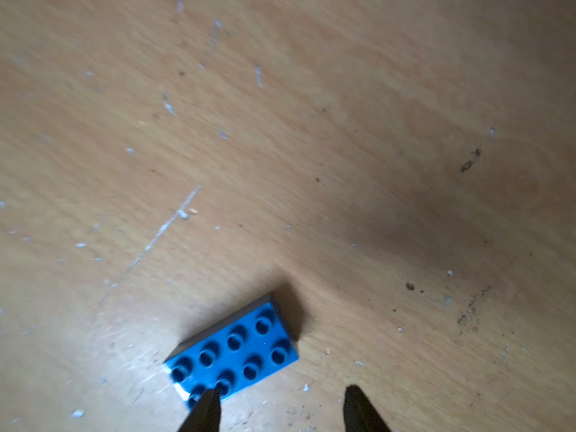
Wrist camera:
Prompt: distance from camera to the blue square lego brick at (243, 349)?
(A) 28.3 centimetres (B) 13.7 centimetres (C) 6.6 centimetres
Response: (B) 13.7 centimetres

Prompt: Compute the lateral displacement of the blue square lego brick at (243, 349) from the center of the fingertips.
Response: 1.6 centimetres left.

